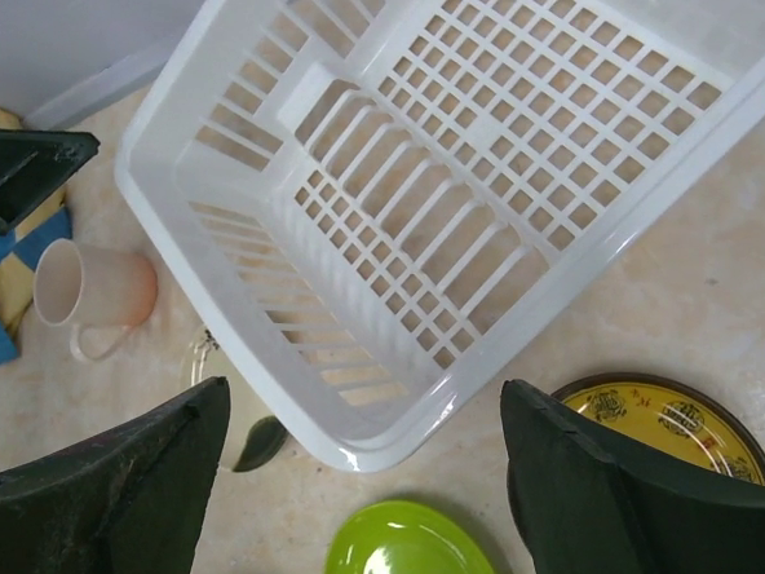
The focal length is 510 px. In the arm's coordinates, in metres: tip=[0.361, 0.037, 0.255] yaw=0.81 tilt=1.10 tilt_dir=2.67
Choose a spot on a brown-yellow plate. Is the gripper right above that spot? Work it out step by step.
Brown-yellow plate: at (655, 410)
Where the gripper would land: (469, 385)
Error right in the picture ≈ 0.075 m
Error up in the picture ≈ -0.015 m
Picture right, in the arm's axes = (cos(yaw), sin(yaw)) = (cos(0.81), sin(0.81)) = (0.689, 0.724)
Picture up, in the arm's axes = (-sin(yaw), cos(yaw)) = (-0.724, 0.689)
Move = error right * picture right + error up * picture up = 0.075 * (0.689, 0.724) + (-0.015) * (-0.724, 0.689) = (0.063, 0.044) m
Target = tip + move = (0.361, 0.037) + (0.063, 0.044) = (0.424, 0.081) m
Length of the move = sqrt(0.063^2 + 0.044^2) = 0.077 m
Lined up (within 0.02 m)? 0.077 >= 0.02, so no
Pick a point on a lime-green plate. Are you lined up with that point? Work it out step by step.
Lime-green plate: at (402, 563)
Where the gripper would land: (469, 385)
Error right in the picture ≈ -0.105 m
Error up in the picture ≈ -0.133 m
Picture right, in the arm's axes = (cos(yaw), sin(yaw)) = (cos(0.81), sin(0.81)) = (0.689, 0.724)
Picture up, in the arm's axes = (-sin(yaw), cos(yaw)) = (-0.724, 0.689)
Move = error right * picture right + error up * picture up = -0.105 * (0.689, 0.724) + (-0.133) * (-0.724, 0.689) = (0.024, -0.168) m
Target = tip + move = (0.361, 0.037) + (0.024, -0.168) = (0.385, -0.131) m
Length of the move = sqrt(0.024^2 + (-0.168)^2) = 0.170 m
Lined up (within 0.02 m)? 0.170 >= 0.02, so no
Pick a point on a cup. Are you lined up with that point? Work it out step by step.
Cup: at (87, 285)
Where the gripper would land: (469, 385)
Error right in the picture ≈ -0.394 m
Error up in the picture ≈ 0.096 m
Picture right, in the arm's axes = (cos(yaw), sin(yaw)) = (cos(0.81), sin(0.81)) = (0.689, 0.724)
Picture up, in the arm's axes = (-sin(yaw), cos(yaw)) = (-0.724, 0.689)
Move = error right * picture right + error up * picture up = -0.394 * (0.689, 0.724) + 0.096 * (-0.724, 0.689) = (-0.341, -0.219) m
Target = tip + move = (0.361, 0.037) + (-0.341, -0.219) = (0.020, -0.182) m
Length of the move = sqrt((-0.341)^2 + (-0.219)^2) = 0.405 m
Lined up (within 0.02 m)? 0.405 >= 0.02, so no
